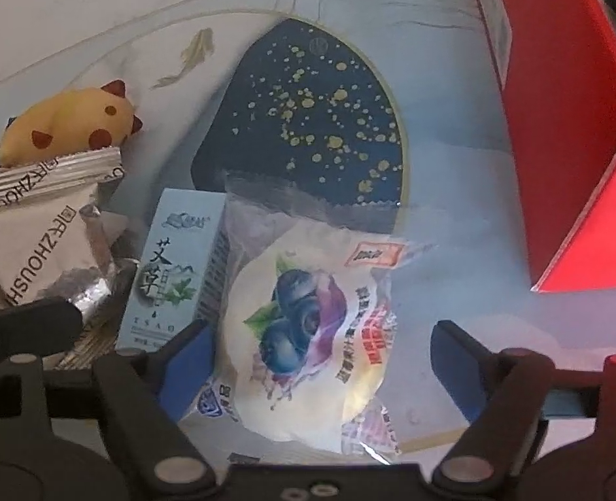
Query: Pixel (179, 150) and pixel (235, 445): which one is nearer to the camera?
Result: Pixel (235, 445) is in front.
Query: Pixel (4, 280) and pixel (467, 6): which one is nearer to the camera?
Result: Pixel (4, 280) is in front.
Query: Pixel (214, 430) and pixel (196, 172): which one is nearer to the camera?
Result: Pixel (214, 430) is in front.
Query: What is the true 3D distance from pixel (196, 172) to pixel (4, 280)?
Result: Close to 10.0cm.
